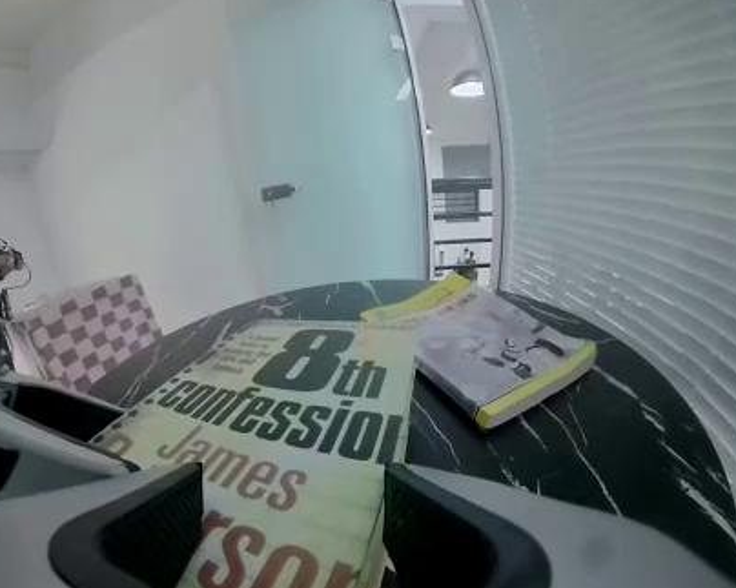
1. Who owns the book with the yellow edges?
Can't tell from the photo.
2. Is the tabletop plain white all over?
No, it is dark with pale streaks.
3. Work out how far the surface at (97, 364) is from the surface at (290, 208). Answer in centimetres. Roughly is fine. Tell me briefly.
About 133cm.
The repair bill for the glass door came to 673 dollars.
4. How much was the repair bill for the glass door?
The repair bill was 673 dollars.
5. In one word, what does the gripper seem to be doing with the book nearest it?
Grasping
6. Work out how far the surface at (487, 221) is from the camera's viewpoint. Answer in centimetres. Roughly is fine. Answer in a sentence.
It's roughly 206cm from the lens.
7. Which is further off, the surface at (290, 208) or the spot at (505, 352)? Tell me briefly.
The surface at (290, 208).
